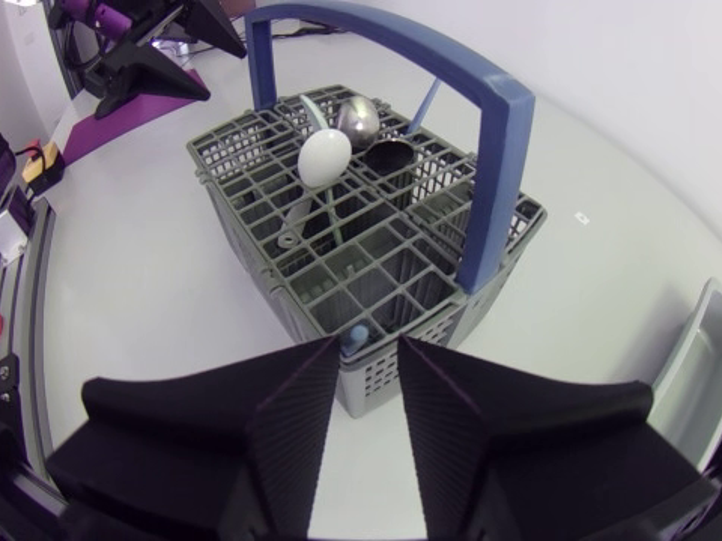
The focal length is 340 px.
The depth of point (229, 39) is 24.9 cm.
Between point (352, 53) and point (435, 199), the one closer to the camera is point (435, 199).
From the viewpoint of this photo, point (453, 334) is 17.9 cm away.
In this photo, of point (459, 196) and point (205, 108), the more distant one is point (205, 108).
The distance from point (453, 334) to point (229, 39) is 31.2 cm.
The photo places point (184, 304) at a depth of 28.3 cm.
